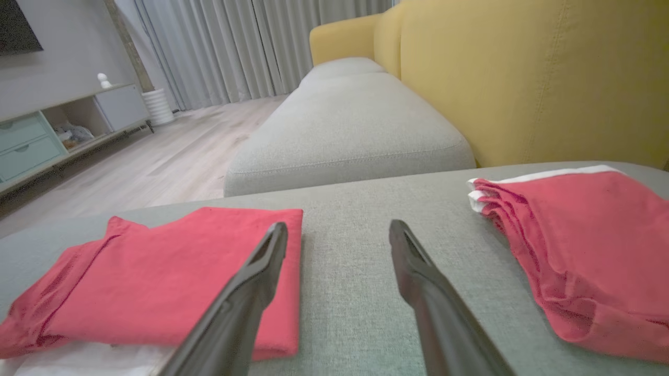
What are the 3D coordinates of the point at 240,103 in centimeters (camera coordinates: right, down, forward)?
(-122.3, -137.7, 332.7)

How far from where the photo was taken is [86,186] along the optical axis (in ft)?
5.266

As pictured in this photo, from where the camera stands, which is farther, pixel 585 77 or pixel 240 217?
pixel 585 77

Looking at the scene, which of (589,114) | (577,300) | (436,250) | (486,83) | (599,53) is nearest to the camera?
(577,300)

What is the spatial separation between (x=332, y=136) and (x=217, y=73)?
3.446 m

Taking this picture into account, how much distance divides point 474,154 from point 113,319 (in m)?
0.657

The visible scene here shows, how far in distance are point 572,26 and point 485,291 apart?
0.421 m

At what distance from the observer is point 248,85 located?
3330mm

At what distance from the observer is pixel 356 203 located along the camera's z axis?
29.7cm

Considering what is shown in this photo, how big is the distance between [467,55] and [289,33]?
310.4 cm

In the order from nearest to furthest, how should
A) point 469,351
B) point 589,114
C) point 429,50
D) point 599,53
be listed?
point 469,351
point 599,53
point 589,114
point 429,50

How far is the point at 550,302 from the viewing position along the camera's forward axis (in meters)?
0.152

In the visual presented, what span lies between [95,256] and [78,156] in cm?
303.7

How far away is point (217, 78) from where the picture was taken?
3287mm

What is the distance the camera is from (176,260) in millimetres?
190

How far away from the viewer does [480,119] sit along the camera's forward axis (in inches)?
21.59

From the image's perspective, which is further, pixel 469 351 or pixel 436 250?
pixel 436 250

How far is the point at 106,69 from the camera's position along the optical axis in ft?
7.966

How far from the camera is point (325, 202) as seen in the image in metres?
0.314

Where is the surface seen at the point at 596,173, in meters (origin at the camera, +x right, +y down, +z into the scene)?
(0.233, -0.031, 0.220)

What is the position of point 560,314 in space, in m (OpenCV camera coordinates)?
(0.134, 0.062, 0.147)

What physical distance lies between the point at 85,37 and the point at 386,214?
3.443m

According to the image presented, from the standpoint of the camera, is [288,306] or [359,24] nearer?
[288,306]
